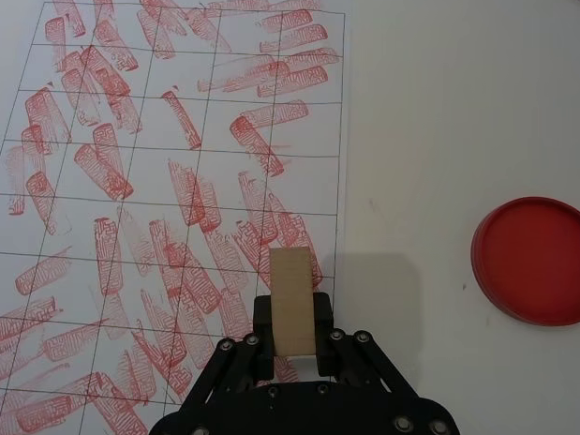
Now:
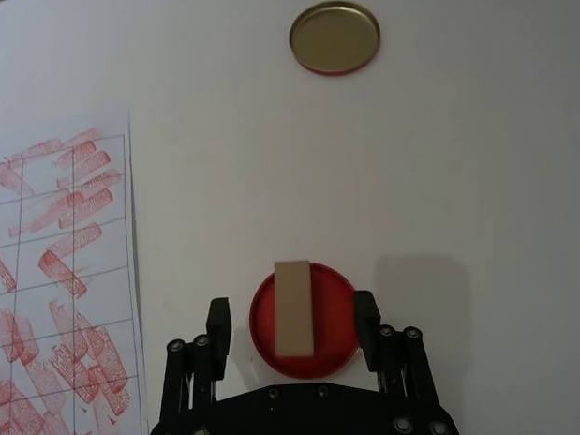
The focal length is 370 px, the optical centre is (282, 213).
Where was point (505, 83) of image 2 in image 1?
out of view
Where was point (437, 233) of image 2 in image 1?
out of view
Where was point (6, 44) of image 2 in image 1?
out of view
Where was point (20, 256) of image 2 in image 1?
[209, 114]
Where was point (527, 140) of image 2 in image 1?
out of view
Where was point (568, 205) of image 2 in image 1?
out of view
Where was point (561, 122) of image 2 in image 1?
out of view
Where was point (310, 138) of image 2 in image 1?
out of view
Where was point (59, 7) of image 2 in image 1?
out of view
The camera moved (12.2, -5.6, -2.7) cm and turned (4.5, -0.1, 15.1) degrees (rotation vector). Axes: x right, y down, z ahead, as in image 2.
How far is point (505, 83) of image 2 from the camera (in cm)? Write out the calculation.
Same point in image 1: out of view, so can't triangulate
Estimated depth ≈ 24.4 cm
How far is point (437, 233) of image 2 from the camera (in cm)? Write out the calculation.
Same point in image 1: out of view, so can't triangulate
Estimated depth ≈ 22.1 cm
